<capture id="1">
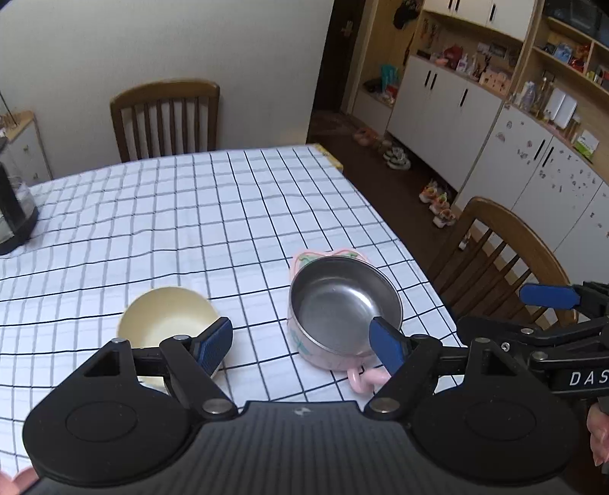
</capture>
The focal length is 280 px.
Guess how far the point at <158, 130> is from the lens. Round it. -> 103 centimetres
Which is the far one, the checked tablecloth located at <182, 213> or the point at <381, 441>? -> The checked tablecloth located at <182, 213>
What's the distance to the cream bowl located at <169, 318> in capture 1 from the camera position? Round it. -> 31 centimetres
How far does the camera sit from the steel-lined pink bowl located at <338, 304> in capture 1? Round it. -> 34 centimetres
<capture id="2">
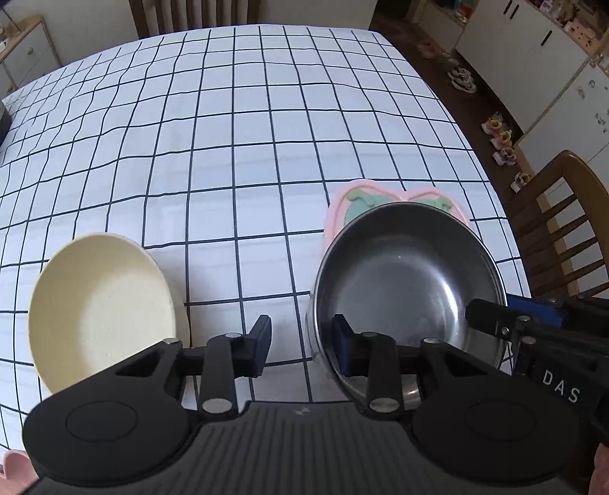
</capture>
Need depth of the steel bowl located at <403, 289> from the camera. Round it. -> 18 centimetres
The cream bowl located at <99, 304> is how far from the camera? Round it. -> 18 centimetres
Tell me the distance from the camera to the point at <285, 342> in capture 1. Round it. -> 33 centimetres
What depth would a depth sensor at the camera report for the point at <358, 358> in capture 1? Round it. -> 26 centimetres
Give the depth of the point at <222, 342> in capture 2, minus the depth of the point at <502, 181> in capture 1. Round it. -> -143 centimetres
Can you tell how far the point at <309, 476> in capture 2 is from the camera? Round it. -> 4 centimetres
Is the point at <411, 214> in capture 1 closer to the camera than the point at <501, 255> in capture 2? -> Nope
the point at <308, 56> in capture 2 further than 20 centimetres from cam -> Yep
